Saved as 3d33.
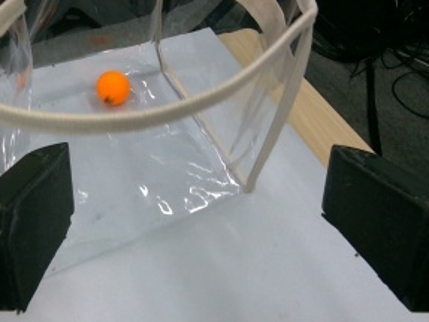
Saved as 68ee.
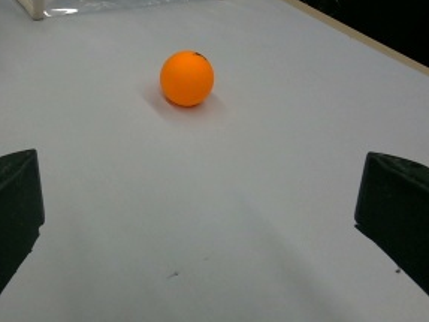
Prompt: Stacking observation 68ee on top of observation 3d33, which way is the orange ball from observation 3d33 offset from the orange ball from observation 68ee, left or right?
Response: left

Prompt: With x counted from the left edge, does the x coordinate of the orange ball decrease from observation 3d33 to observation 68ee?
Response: no

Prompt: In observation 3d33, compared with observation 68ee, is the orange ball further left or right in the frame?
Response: left

